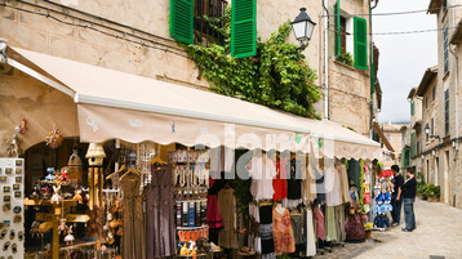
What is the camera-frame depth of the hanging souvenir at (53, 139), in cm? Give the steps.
Opposite edges: (61, 132), (47, 146)
True size parallel to the image plane: about 23.2 cm
Size in pixels = sqrt((61 - 47)^2 + (146 - 132)^2) = 20 px
Focal length: about 340 px
Distance from the camera = focal length * true size / size in pixels = 340 * 23.2 / 20 = 394.4 cm
